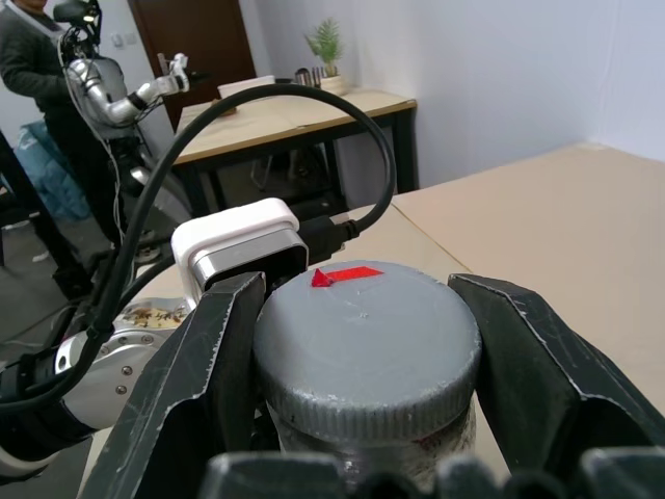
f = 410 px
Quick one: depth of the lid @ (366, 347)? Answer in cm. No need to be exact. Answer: 8 cm
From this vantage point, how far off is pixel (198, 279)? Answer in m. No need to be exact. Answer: 0.14 m
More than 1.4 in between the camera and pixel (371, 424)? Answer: yes
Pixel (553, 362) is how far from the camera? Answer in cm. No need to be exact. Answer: 6 cm
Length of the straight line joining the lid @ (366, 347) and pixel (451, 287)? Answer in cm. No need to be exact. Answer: 3 cm
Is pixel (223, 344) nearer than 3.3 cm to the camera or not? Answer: no
